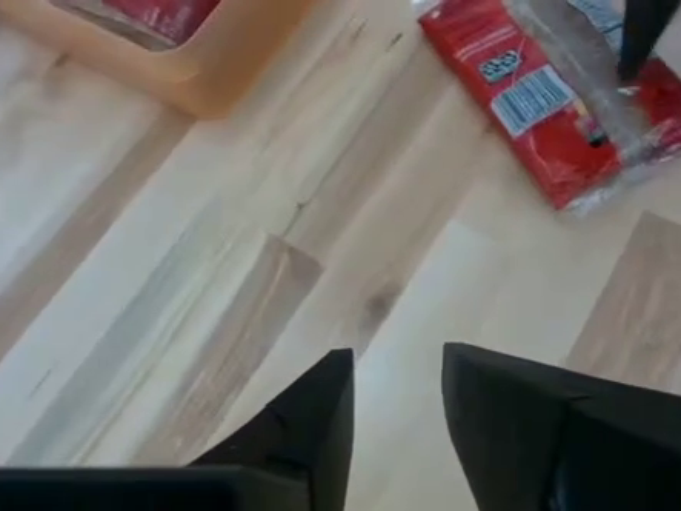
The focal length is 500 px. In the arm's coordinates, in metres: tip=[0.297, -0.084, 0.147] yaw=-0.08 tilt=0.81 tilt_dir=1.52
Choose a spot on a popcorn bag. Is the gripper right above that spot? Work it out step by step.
Popcorn bag: pixel (592, 128)
Going straight down, the gripper lands at: (379, 458)
Error right in the picture: about 0.127 m
Error up in the picture: about 0.176 m
Picture right, in the arm's axes = (cos(yaw), sin(yaw)) = (cos(-0.08), sin(-0.08)) = (0.997, -0.080)
Picture up, in the arm's axes = (-sin(yaw), cos(yaw)) = (0.080, 0.997)
Move = error right * picture right + error up * picture up = 0.127 * (0.997, -0.080) + 0.176 * (0.080, 0.997) = (0.141, 0.165) m
Target = tip + move = (0.297, -0.084) + (0.141, 0.165) = (0.438, 0.081) m
Distance to move = sqrt(0.141^2 + 0.165^2) = 0.217 m
Lined up (within 0.02 m)? 0.217 >= 0.02, so no
